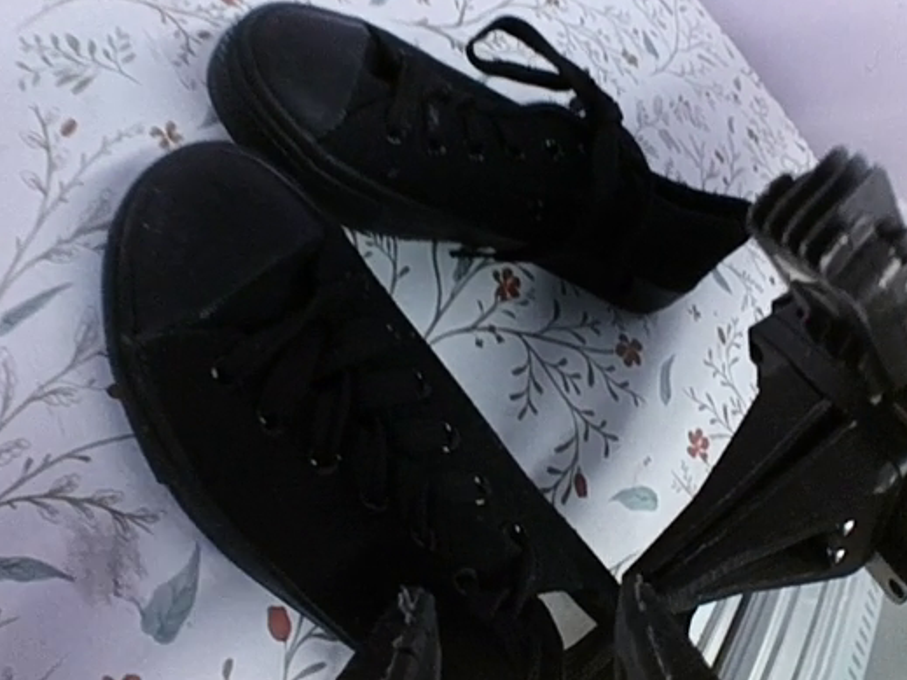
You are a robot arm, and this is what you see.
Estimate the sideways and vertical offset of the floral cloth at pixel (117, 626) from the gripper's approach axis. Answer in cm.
11 cm to the left; 5 cm down
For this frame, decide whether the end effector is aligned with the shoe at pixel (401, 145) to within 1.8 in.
no
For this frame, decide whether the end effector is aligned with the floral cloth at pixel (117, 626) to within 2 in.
no
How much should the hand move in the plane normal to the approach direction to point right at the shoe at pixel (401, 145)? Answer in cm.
4 cm to the left; 5 cm up
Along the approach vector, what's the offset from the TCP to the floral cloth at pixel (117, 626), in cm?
roughly 1 cm
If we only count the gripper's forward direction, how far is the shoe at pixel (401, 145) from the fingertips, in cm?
roughly 14 cm
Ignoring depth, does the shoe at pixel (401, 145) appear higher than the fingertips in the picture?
yes
